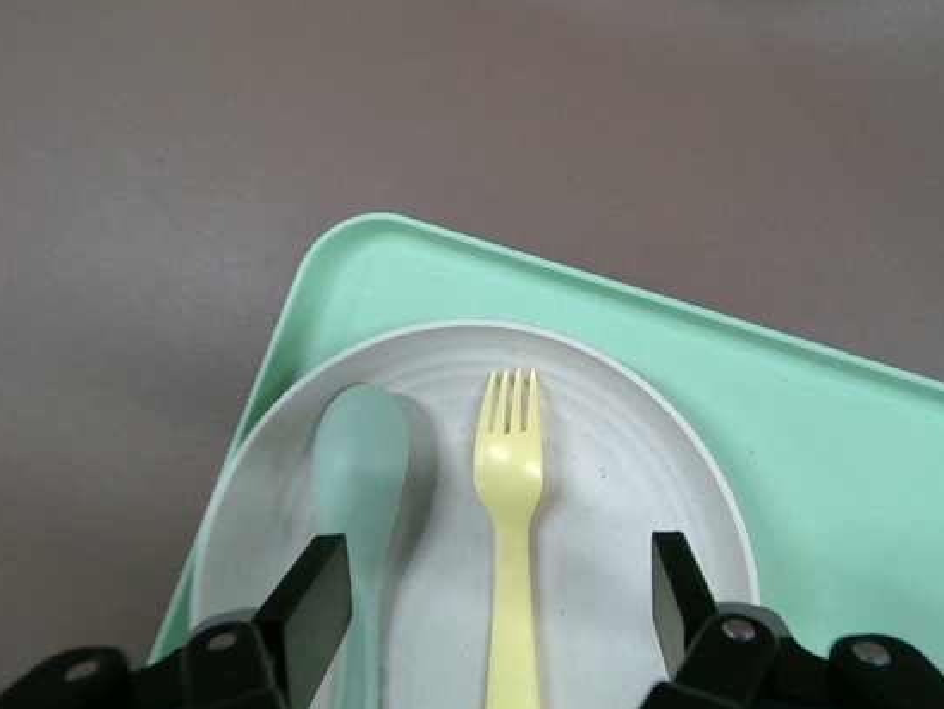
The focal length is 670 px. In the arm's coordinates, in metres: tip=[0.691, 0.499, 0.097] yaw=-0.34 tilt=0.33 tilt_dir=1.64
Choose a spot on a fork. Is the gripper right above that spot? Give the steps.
Fork: at (508, 463)
Where the gripper would land: (544, 517)
Offset right in the image ~ -0.010 m
Offset up in the image ~ 0.021 m
Image right, in the arm's axes = (cos(yaw), sin(yaw)) = (cos(-0.34), sin(-0.34)) = (0.943, -0.333)
Image up, in the arm's axes = (-sin(yaw), cos(yaw)) = (0.333, 0.943)
Move = offset right * image right + offset up * image up = -0.010 * (0.943, -0.333) + 0.021 * (0.333, 0.943) = (-0.002, 0.023) m
Target = tip + move = (0.691, 0.499) + (-0.002, 0.023) = (0.689, 0.522) m
Distance to move = sqrt((-0.002)**2 + 0.023**2) = 0.023 m
Lined up (within 0.02 m)? 0.023 >= 0.02, so no
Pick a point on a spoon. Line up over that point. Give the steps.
Spoon: at (361, 441)
Where the gripper would land: (544, 517)
Offset right in the image ~ -0.060 m
Offset up in the image ~ 0.029 m
Image right, in the arm's axes = (cos(yaw), sin(yaw)) = (cos(-0.34), sin(-0.34)) = (0.943, -0.333)
Image up, in the arm's axes = (-sin(yaw), cos(yaw)) = (0.333, 0.943)
Move = offset right * image right + offset up * image up = -0.060 * (0.943, -0.333) + 0.029 * (0.333, 0.943) = (-0.047, 0.047) m
Target = tip + move = (0.691, 0.499) + (-0.047, 0.047) = (0.644, 0.546) m
Distance to move = sqrt((-0.047)**2 + 0.047**2) = 0.066 m
Lined up before the move (within 0.02 m)? 0.066 >= 0.02, so no
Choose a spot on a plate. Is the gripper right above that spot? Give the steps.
Plate: at (630, 472)
Where the gripper would land: (544, 517)
Offset right in the image ~ 0.032 m
Offset up in the image ~ 0.017 m
Image right, in the arm's axes = (cos(yaw), sin(yaw)) = (cos(-0.34), sin(-0.34)) = (0.943, -0.333)
Image up, in the arm's axes = (-sin(yaw), cos(yaw)) = (0.333, 0.943)
Move = offset right * image right + offset up * image up = 0.032 * (0.943, -0.333) + 0.017 * (0.333, 0.943) = (0.036, 0.005) m
Target = tip + move = (0.691, 0.499) + (0.036, 0.005) = (0.727, 0.504) m
Distance to move = sqrt(0.036**2 + 0.005**2) = 0.036 m
Lined up (within 0.02 m)? 0.036 >= 0.02, so no
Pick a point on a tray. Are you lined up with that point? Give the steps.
Tray: at (915, 510)
Where the gripper would land: (544, 517)
Offset right in the image ~ 0.134 m
Offset up in the image ~ 0.002 m
Image right, in the arm's axes = (cos(yaw), sin(yaw)) = (cos(-0.34), sin(-0.34)) = (0.943, -0.333)
Image up, in the arm's axes = (-sin(yaw), cos(yaw)) = (0.333, 0.943)
Move = offset right * image right + offset up * image up = 0.134 * (0.943, -0.333) + 0.002 * (0.333, 0.943) = (0.127, -0.043) m
Target = tip + move = (0.691, 0.499) + (0.127, -0.043) = (0.818, 0.456) m
Distance to move = sqrt(0.127**2 + (-0.043)**2) = 0.134 m
Lined up (within 0.02 m)? 0.134 >= 0.02, so no
